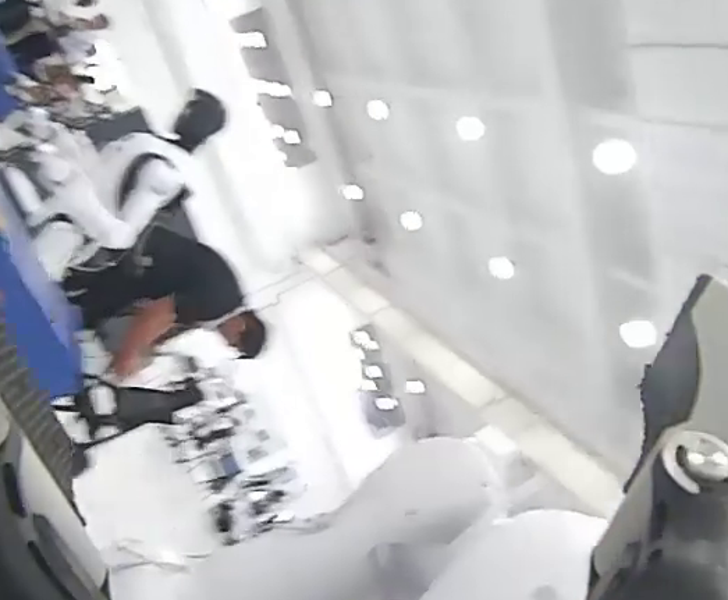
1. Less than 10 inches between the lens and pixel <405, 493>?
No.
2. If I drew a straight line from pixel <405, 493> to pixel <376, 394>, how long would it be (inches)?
306.7 inches.
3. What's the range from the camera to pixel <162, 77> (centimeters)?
754.2 centimeters.
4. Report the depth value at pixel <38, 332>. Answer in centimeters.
118.7 centimeters.
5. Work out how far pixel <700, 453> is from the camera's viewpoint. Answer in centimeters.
8.7 centimeters.
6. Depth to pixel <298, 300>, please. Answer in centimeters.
802.7 centimeters.
